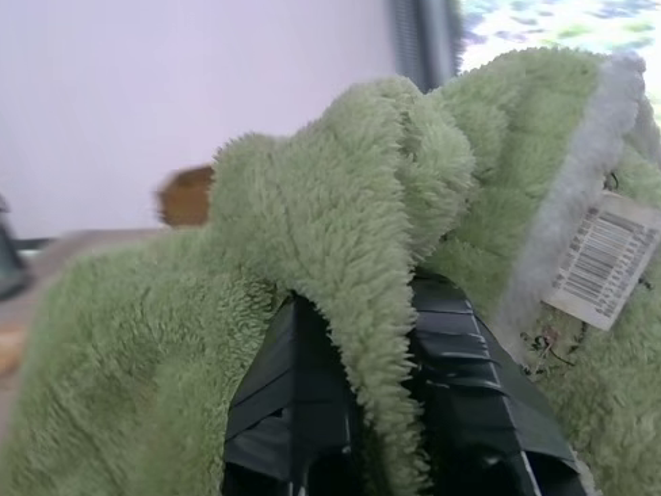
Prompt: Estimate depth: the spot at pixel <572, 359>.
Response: 9 cm

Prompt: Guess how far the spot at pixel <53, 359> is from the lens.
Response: 10 cm

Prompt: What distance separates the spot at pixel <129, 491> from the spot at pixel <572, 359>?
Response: 8 cm

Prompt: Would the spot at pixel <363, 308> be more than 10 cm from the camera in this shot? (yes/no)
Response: no

